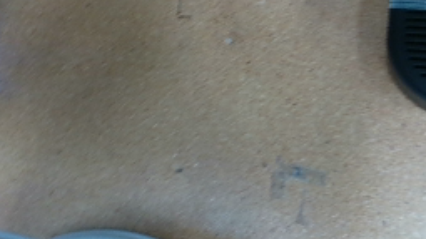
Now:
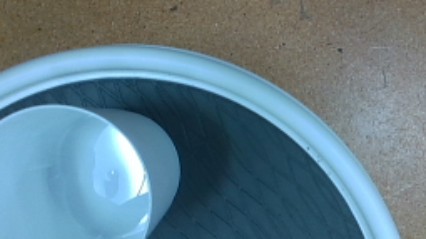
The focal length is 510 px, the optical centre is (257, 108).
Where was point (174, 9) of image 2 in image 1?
[179, 171]
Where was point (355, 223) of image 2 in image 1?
out of view
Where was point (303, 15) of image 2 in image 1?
[299, 219]
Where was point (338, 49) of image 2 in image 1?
out of view
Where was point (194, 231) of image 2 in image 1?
out of view
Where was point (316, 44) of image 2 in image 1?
out of view
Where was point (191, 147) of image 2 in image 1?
out of view
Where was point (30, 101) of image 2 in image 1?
out of view
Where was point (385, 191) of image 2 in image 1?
out of view
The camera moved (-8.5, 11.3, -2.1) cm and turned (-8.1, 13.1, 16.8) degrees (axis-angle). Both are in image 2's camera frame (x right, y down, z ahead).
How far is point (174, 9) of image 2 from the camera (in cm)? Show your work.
In image 1: (179, 171)
Lens distortion: small
Without the rotation = (179, 171) rotated by (8.1, -13.1, -16.8) degrees = (69, 139)
Shift in y = 139 − 9 = 130 px
Pixels from centre = 139 − 108 = 31 px
Depth = (focal length × move down − pixels from centre × move ahead) ÷ shift = (510 × 11.3 − 31 × (-2.1)) ÷ 130 = (5763 − (-65.1)) ÷ 130 = 5828.1 ÷ 130 = 44.8 cm
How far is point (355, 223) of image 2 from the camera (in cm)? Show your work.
In image 1: out of view, so can't triangulate
Depth by eye ≈ 26.5 cm
